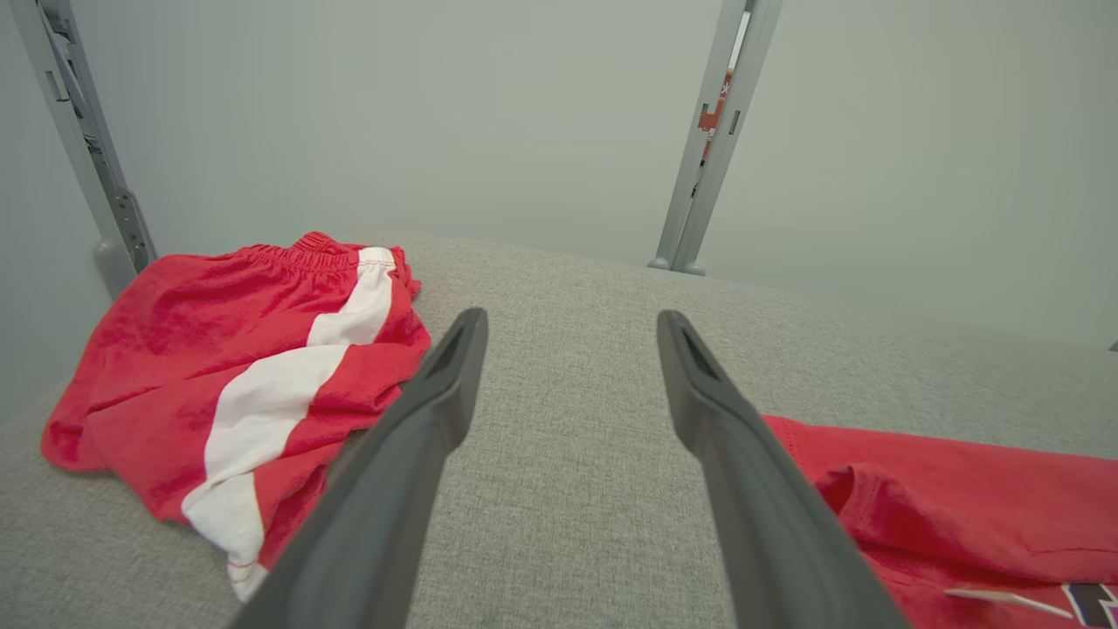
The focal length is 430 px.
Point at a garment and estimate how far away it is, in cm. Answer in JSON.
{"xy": [258, 346], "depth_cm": 21.6}
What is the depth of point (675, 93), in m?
0.628
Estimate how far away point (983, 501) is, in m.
0.223
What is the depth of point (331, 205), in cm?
75.1
